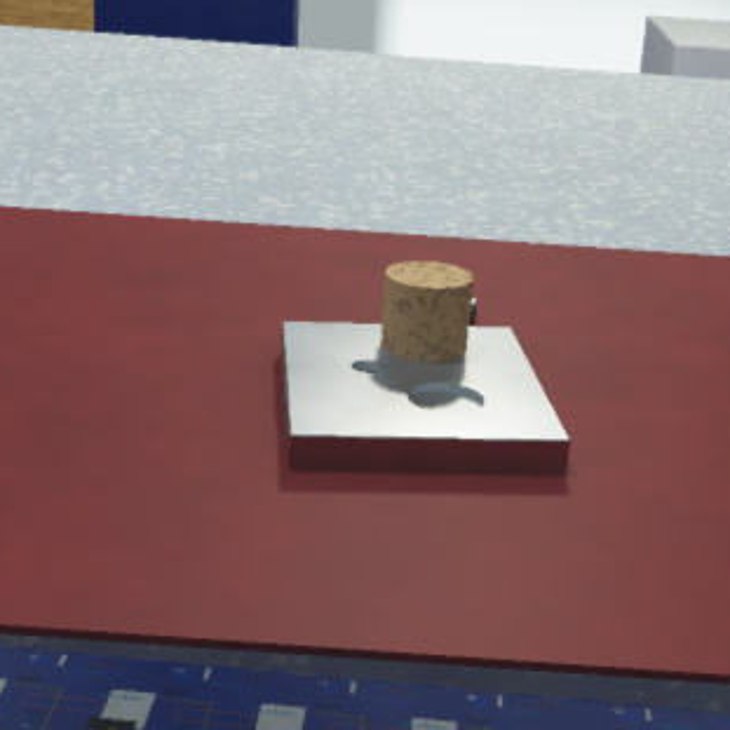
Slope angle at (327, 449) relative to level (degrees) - 89 deg
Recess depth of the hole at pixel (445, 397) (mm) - 3 mm
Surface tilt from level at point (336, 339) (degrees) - 0 deg
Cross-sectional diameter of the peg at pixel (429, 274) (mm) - 36 mm
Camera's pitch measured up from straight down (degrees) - 68 deg
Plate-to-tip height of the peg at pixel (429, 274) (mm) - 31 mm
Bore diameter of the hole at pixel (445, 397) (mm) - 30 mm
